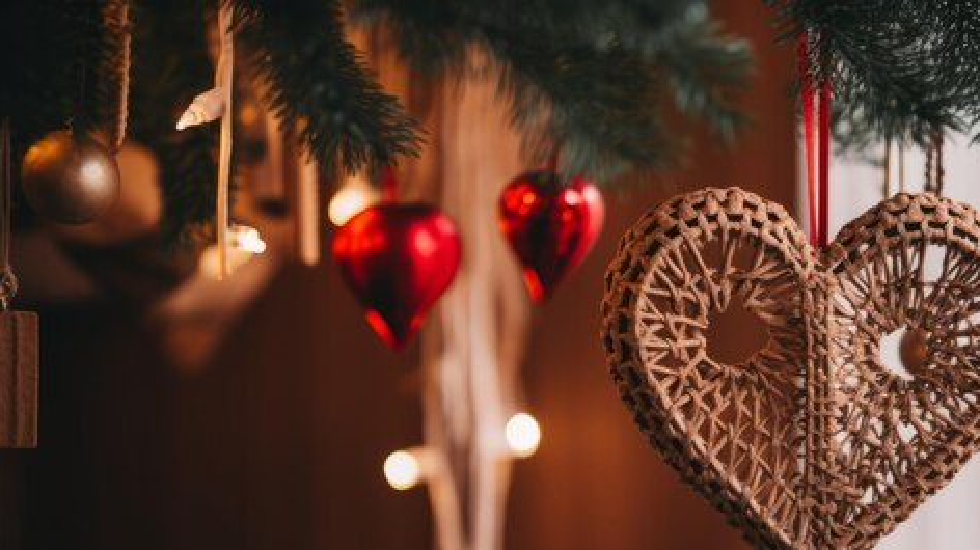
Q1. How wide is the red glass heart ornament at (397, 264) from the gripper's point of view?
[A] 0.02 m
[B] 0.01 m
[C] 0.03 m
[D] 0.05 m
A1. [D]

Q2. At what distance from the camera does the red glass heart ornament at (397, 264) appear?
[A] 2.76 m
[B] 0.68 m
[C] 1.08 m
[D] 1.73 m
A2. [B]

Q3. I'd like to know the distance between the gold bauble at (69, 177) and the woven rattan heart at (817, 364).
[A] 0.26 m
[B] 0.15 m
A3. [A]

Q4. gripper aperture needed for the gold bauble?
[A] 0.03 m
[B] 0.02 m
A4. [A]

